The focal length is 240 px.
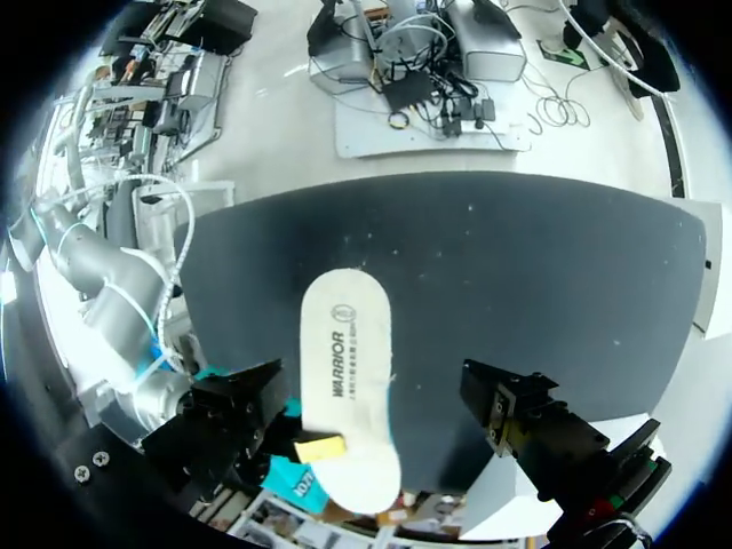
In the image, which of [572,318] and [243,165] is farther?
[243,165]

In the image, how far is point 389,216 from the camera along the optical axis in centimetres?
28.0

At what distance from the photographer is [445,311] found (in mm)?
290

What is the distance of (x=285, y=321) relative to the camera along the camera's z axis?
0.389 meters

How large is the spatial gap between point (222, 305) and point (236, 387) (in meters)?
0.474

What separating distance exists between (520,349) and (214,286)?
1.875ft

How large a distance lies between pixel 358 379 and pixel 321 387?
3.0cm

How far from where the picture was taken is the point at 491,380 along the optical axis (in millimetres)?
80

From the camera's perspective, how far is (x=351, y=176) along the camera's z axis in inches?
39.80

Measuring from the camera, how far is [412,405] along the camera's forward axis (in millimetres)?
352

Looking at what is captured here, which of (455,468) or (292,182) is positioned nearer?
(455,468)

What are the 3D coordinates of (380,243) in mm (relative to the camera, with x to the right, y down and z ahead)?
(9, -47, 293)

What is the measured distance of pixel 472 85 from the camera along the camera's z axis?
635 millimetres

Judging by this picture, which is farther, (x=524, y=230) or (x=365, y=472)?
(x=524, y=230)

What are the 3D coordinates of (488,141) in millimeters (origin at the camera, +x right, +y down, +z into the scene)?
(428, -517, 710)

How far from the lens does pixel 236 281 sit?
1.346 feet

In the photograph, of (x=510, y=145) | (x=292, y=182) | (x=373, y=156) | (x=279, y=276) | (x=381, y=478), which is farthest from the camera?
(x=292, y=182)

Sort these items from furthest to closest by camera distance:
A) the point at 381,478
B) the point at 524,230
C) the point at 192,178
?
the point at 192,178 → the point at 524,230 → the point at 381,478

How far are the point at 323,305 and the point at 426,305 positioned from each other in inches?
6.58

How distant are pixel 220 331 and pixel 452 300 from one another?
51.2cm

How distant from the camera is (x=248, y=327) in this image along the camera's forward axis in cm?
43.5

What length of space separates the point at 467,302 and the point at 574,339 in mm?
171

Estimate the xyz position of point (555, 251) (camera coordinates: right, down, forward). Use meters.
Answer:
(0.212, -0.035, 0.222)
